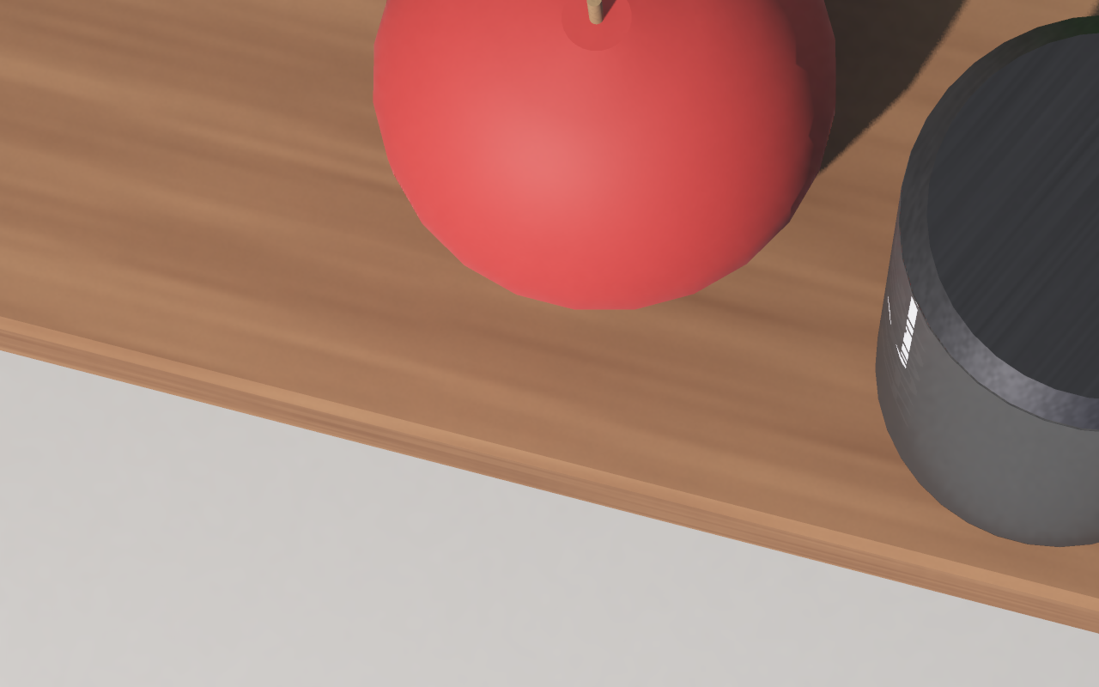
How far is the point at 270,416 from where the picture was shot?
72.8 cm

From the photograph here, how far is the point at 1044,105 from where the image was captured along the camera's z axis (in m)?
0.583

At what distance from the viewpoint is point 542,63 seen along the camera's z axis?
63.8 cm

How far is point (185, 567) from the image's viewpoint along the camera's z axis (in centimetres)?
151.3

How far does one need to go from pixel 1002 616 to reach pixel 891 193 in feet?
2.642

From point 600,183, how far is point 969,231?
0.082 meters

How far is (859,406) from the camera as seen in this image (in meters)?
0.699

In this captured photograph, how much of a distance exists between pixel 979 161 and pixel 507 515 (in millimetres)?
938

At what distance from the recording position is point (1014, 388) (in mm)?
577

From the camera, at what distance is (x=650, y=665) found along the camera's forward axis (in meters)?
1.496

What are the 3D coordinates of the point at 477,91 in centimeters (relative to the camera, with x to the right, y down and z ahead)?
(-1.2, -4.3, 64.2)

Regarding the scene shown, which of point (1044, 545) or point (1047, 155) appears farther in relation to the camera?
point (1044, 545)

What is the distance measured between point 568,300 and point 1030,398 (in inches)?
4.49

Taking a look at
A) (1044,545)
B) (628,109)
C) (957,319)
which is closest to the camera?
(957,319)

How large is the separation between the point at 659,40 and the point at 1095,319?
101 mm

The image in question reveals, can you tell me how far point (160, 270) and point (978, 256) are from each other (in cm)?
19.2

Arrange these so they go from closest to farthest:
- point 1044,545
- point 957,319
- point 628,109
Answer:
point 957,319
point 628,109
point 1044,545

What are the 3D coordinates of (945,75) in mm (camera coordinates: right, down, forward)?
(74, -50, 711)

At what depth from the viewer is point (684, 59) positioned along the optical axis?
638 millimetres

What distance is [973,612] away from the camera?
1.493m

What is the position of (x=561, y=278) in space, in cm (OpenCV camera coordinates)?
(0.2, -1.1, 65.7)

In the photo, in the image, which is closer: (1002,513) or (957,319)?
(957,319)

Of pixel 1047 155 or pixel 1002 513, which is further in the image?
pixel 1002 513
